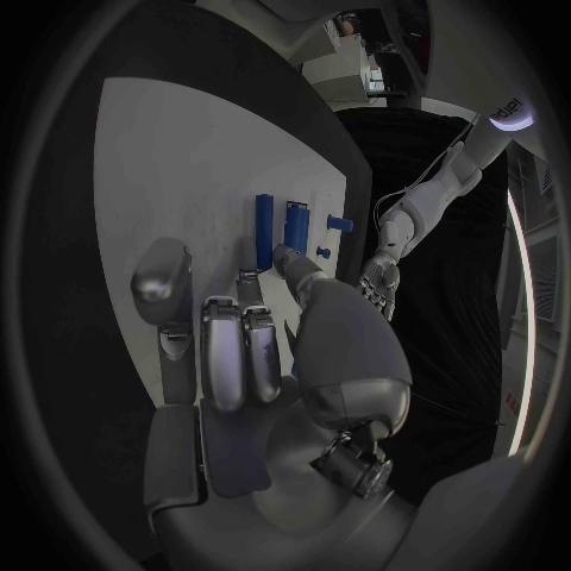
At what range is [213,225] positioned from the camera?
0.372 feet

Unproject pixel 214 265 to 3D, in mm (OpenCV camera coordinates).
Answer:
(-54, -13, 123)

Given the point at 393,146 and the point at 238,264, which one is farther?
the point at 393,146

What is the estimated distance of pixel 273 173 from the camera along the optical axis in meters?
0.147

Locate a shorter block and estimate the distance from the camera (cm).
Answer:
(296, 226), 15.5 cm

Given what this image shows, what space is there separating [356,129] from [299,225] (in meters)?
1.541

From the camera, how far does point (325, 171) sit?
0.230 meters

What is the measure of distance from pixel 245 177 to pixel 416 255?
1021 mm

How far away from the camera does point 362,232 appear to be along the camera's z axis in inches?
21.34

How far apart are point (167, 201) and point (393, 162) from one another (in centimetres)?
149.5

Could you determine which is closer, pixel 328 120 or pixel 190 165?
pixel 190 165

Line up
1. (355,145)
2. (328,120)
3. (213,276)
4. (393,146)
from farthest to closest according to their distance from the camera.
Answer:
1. (393,146)
2. (355,145)
3. (328,120)
4. (213,276)

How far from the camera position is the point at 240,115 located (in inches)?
4.07

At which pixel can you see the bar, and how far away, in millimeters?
[264,231], 135 millimeters

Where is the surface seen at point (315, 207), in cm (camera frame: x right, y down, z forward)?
(5.1, -9.2, 22.3)

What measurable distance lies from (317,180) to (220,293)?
7.31 inches

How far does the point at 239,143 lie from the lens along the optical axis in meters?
0.111

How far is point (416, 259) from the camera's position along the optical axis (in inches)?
28.66

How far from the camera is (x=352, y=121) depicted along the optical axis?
1.036 metres
